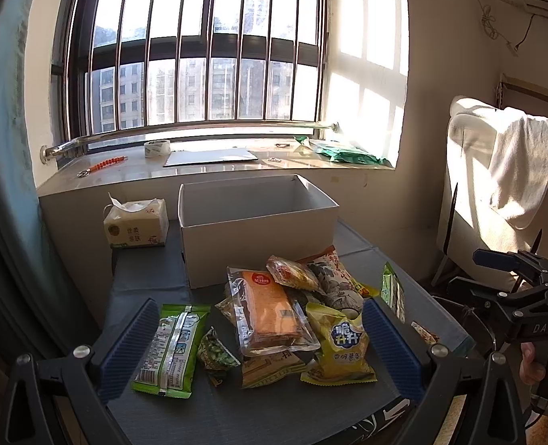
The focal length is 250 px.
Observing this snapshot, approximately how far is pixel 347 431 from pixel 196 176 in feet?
1.966

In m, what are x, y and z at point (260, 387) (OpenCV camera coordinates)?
(-0.014, 0.198, 0.248)

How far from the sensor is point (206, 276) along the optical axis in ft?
1.285

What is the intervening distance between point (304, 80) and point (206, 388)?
1230mm

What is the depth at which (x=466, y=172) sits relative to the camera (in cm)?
60.5

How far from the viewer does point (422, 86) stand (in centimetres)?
69.1

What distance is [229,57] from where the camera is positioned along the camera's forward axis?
85.4 cm

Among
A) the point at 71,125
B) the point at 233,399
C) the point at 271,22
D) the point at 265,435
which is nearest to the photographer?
the point at 265,435

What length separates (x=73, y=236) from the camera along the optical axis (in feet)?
1.689

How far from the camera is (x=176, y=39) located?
28.57 inches

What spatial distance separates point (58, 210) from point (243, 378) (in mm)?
622

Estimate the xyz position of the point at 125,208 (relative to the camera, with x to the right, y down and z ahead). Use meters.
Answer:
(-0.314, -0.031, 0.453)

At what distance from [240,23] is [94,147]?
86.2 centimetres

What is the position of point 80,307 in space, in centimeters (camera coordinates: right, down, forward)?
(-61.7, 27.2, 57.4)

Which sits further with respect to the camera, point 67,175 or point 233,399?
point 67,175

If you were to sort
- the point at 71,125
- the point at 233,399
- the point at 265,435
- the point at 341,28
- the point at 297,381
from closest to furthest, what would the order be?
1. the point at 265,435
2. the point at 233,399
3. the point at 297,381
4. the point at 71,125
5. the point at 341,28

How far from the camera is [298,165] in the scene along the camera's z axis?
71.5 cm

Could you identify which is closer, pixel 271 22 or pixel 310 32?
pixel 271 22

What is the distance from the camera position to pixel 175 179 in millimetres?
571

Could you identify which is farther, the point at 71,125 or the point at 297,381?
the point at 71,125

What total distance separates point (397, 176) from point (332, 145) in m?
0.275

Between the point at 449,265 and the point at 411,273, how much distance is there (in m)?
0.349

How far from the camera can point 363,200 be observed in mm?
828
